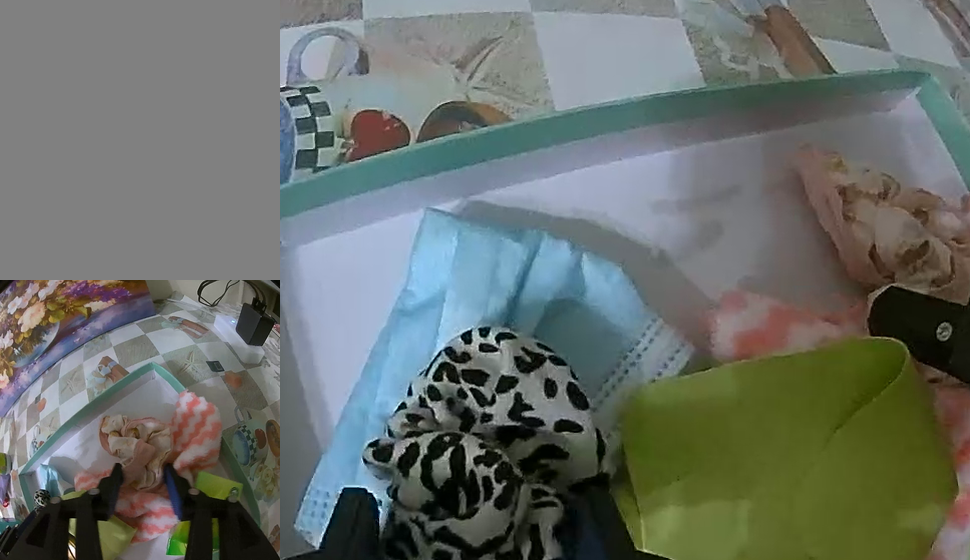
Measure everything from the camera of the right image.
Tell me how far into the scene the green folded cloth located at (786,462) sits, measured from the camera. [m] 0.150
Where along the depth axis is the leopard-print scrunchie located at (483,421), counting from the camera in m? 0.114
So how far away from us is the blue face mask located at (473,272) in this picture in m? 0.146
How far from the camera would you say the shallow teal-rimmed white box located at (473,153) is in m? 0.159
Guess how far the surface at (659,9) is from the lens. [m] 0.235
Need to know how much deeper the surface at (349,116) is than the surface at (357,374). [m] 0.029
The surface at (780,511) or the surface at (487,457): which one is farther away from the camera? surface at (780,511)
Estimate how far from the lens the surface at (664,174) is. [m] 0.201
